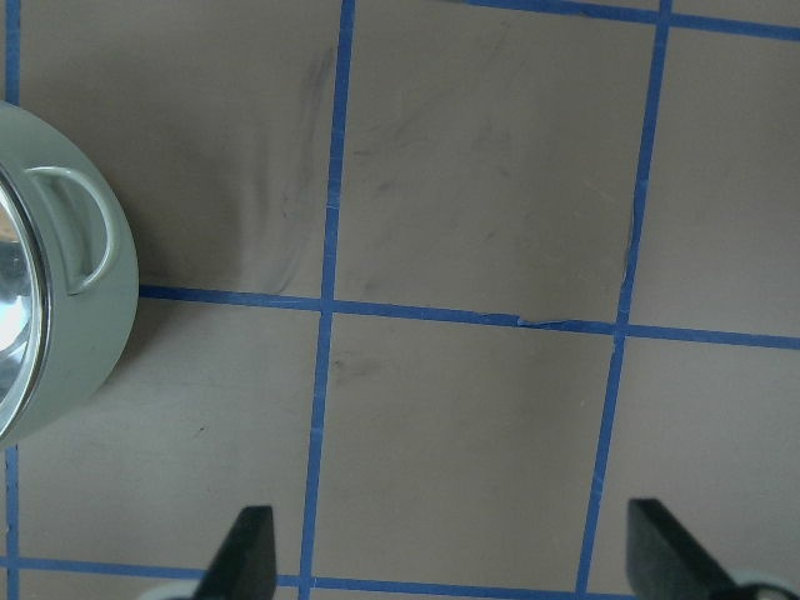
What direction, left or right, puts the gripper in line with the pot at (68,255)? -> Left
camera view, up or down, to get the fingers pointed at the pot at (68,255) -> Up
how far do I still have to push forward to be even with the pot at (68,255)
In cm, please. Don't use digits. -> Eighteen centimetres
